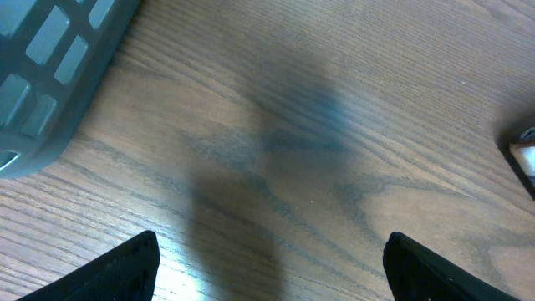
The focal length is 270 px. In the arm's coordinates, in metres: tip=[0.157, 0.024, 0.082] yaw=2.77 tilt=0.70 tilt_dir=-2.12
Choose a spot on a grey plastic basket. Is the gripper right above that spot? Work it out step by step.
Grey plastic basket: at (60, 33)
Where the gripper would land: (247, 231)
Error right in the image ≈ -0.098 m
Error up in the image ≈ 0.096 m
Image right, in the arm's axes = (cos(yaw), sin(yaw)) = (cos(2.77), sin(2.77)) = (-0.932, 0.363)
Image up, in the arm's axes = (-sin(yaw), cos(yaw)) = (-0.363, -0.932)
Move = error right × image right + error up × image up = -0.098 × (-0.932, 0.363) + 0.096 × (-0.363, -0.932) = (0.056, -0.125) m
New position = tip + move = (0.157, 0.024) + (0.056, -0.125) = (0.213, -0.101) m
Length of the move = √(0.056² + (-0.125)²) = 0.137 m
Lined up (within 0.02 m)? 0.137 ≥ 0.02, so no
